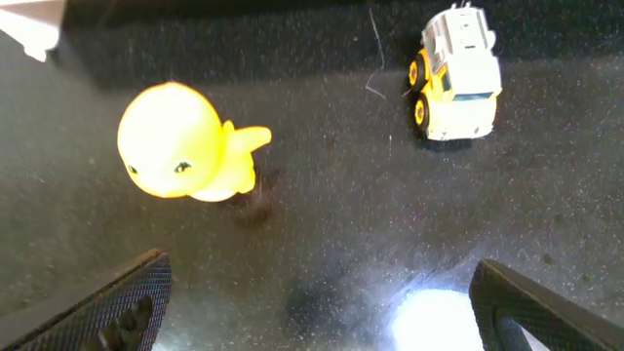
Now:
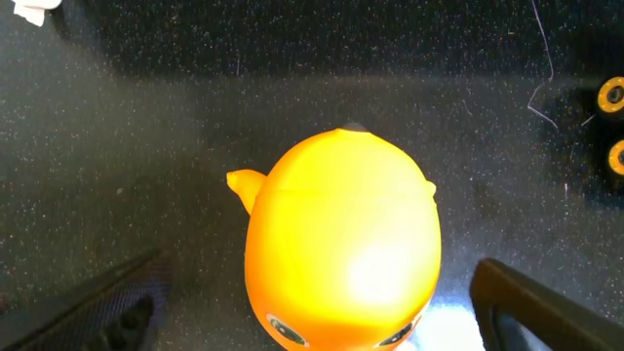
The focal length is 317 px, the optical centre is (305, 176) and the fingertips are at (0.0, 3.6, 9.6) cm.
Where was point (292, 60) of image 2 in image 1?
[207, 70]
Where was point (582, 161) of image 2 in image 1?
[402, 119]
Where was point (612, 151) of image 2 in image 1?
[415, 110]
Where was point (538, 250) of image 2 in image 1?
[369, 180]
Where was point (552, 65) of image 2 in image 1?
[383, 58]
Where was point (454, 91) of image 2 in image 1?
[316, 80]
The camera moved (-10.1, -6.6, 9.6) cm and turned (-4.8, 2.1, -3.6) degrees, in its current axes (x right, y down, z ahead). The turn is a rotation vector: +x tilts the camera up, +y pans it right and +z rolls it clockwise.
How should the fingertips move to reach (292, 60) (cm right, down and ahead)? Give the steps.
Same point in image 1: (207, 70)
Lens distortion: small
With the camera's turn undone = (207, 70) rotated by (4.8, -2.1, 3.6) degrees = (199, 31)
Disparity in x = 199 - 292 = -93 px
Pixels from centre = 199 - 305 = -106 px
Depth = (focal length * move right - pixels from centre * move ahead) / disparity = (317 * (-10.1) - (-106) * 9.6) / (-93) = (-3201.7 - (-1017.6)) / (-93) = -2184.1 / (-93) = 23.5 cm
Right of the camera = (x - centre x) * depth / focal length = (292 - 305) * 23.5 / 317 = -1.0 cm
Down from the camera = (y - centre y) * depth / focal length = (60 - 176) * 23.5 / 317 = -8.6 cm
Offset = (right, down, depth) - fingertips = (-1.0, -8.6, 23.5) - (0.0, 3.6, 9.6) = (-1.0, -12.2, 13.9) cm
Between the fingers? no
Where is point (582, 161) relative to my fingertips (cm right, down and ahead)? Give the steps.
Same point in image 1: (402, 119)
Lens distortion: small
With the camera's turn undone = (402, 119) rotated by (4.8, -2.1, 3.6) degrees = (395, 98)
Disparity in x = 395 - 582 = -187 px
Pixels from centre = 395 - 305 = 90 px
Depth = (focal length * move right - pixels from centre * move ahead) / disparity = (317 * (-10.1) - 90 * 9.6) / (-187) = (-3201.7 - 864) / (-187) = -4065.7 / (-187) = 21.7 cm
Right of the camera ~ 19.3 cm
Down from the camera ~ -1.0 cm
Offset = (right, down, depth) - fingertips = (19.3, -1.0, 21.7) - (0.0, 3.6, 9.6) = (19.3, -4.6, 12.1) cm
Between the fingers? no
